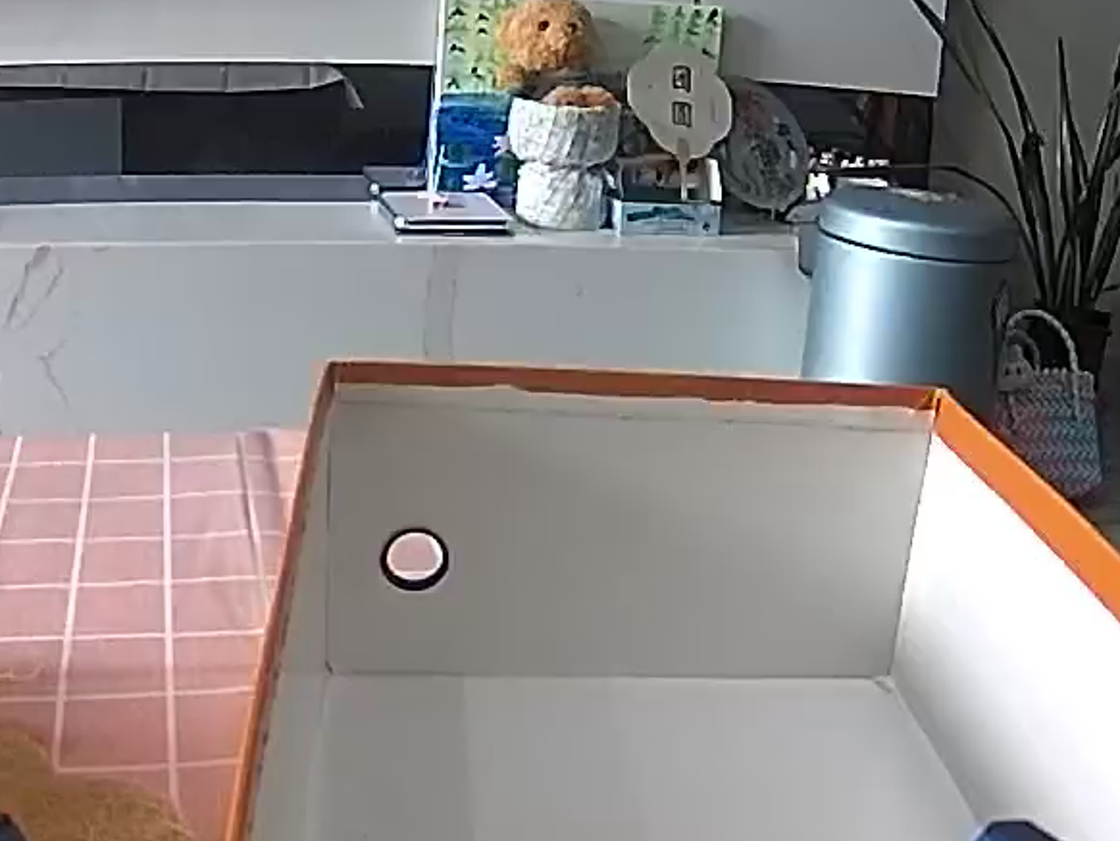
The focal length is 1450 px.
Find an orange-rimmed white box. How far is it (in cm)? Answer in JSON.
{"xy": [647, 697], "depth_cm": 50.1}
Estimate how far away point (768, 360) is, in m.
1.819
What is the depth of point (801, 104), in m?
1.959
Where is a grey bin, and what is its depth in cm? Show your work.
Position in the image: (905, 270)
Opposite edges: (811, 277), (995, 305)
Apparent size = √((995 - 811)² + (305 - 277)²) = 186 px
Real size ≈ 21.9 cm
Distance = focal length × real size / apparent size = 1450 × 21.9 / 186 = 170.7 cm
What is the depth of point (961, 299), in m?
1.585
